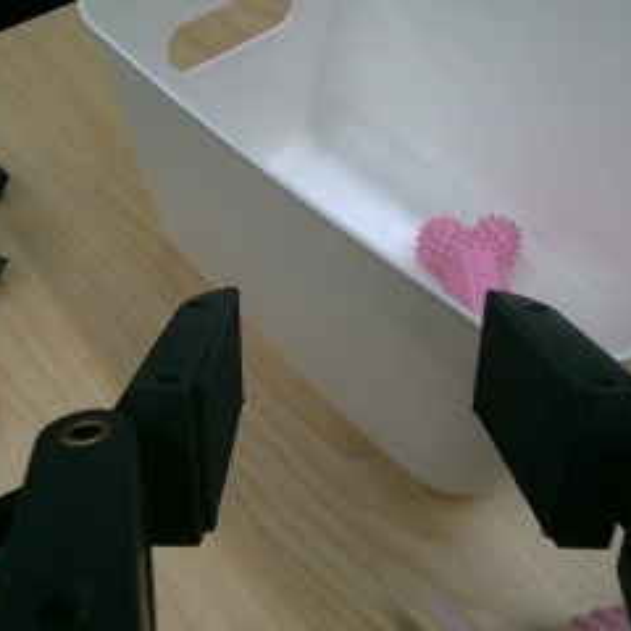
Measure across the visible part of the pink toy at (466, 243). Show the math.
Actual size ≈ 5.3 cm
Endpoints: (440, 217), (509, 286)
Size in pixels = √((509 - 440)² + (286 - 217)²) = 98 px
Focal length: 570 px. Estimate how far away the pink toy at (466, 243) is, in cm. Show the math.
Distance = focal length × actual size / size in pixels = 570 × 5.3 / 98 = 30.8 cm
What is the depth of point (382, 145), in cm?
38.1
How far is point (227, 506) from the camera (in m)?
0.265
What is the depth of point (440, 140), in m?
0.355
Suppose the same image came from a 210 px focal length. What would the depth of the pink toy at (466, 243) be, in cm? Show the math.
Distance = focal length × actual size / size in pixels = 210 × 5.3 / 98 = 11.4 cm
